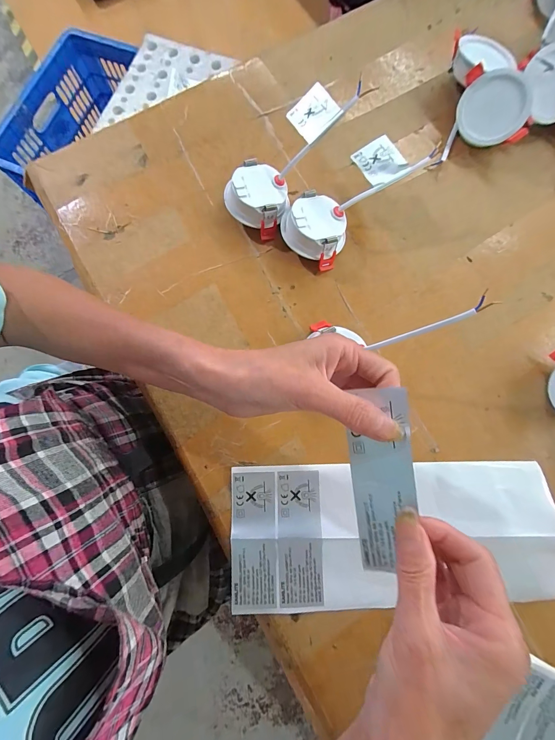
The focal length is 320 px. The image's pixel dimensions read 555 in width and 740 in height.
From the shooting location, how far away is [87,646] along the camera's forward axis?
180 millimetres

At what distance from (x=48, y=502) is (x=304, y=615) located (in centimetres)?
23.4

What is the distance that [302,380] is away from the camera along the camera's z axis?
185 millimetres

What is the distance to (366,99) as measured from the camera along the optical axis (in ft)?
1.29

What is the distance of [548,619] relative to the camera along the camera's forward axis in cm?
29.1

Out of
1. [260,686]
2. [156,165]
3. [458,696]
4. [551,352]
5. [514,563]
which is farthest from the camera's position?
[260,686]

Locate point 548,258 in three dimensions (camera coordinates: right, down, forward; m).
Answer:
(0.302, -0.124, 0.354)

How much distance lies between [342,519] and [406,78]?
0.52 meters

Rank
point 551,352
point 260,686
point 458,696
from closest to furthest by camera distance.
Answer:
point 458,696 → point 551,352 → point 260,686

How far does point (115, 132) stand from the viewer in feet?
1.27

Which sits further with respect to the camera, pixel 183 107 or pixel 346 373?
pixel 183 107

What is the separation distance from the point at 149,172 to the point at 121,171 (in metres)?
0.03

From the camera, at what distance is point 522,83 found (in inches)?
13.45

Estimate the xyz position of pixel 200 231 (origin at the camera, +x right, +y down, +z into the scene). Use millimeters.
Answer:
(-88, -158, 363)

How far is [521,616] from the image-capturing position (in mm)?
287

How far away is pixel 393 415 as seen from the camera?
0.19 meters

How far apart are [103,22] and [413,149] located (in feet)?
7.68

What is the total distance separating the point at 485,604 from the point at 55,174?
1.830 feet

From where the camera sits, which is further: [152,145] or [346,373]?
[152,145]

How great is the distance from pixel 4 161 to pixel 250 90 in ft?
2.74

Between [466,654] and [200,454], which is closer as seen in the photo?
[466,654]

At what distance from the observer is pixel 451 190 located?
0.37 m

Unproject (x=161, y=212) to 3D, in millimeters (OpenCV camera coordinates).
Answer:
(-135, -183, 369)
